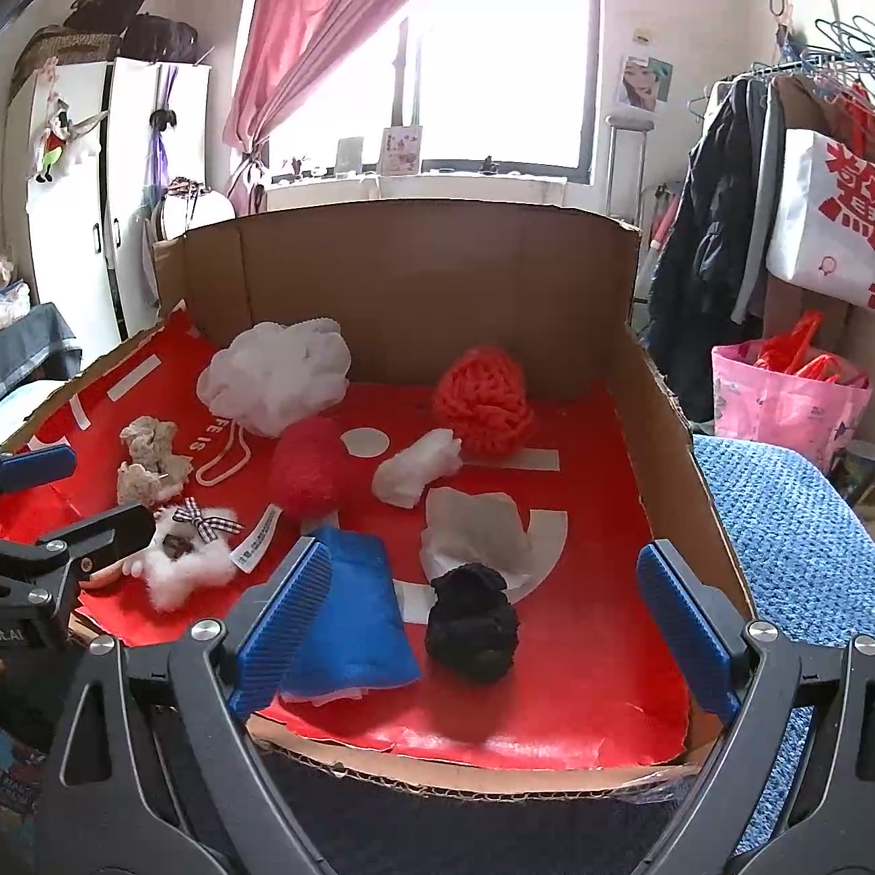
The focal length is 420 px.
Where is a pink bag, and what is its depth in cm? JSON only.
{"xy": [787, 398], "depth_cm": 59.4}
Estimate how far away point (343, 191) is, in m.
1.705
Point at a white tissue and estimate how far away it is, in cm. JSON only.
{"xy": [476, 534], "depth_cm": 18.5}
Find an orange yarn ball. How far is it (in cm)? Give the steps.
Location: (486, 401)
Opposite edges: (452, 364), (524, 445)
Apparent size = sqrt((524 - 452)^2 + (445 - 364)^2) = 108 px
Actual size: about 6.5 cm
Depth = focal length * actual size / apparent size = 420 * 6.5 / 108 = 25.3 cm
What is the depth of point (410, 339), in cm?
30.2
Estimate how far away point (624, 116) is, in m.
1.331
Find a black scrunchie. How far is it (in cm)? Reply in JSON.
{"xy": [470, 622], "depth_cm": 13.2}
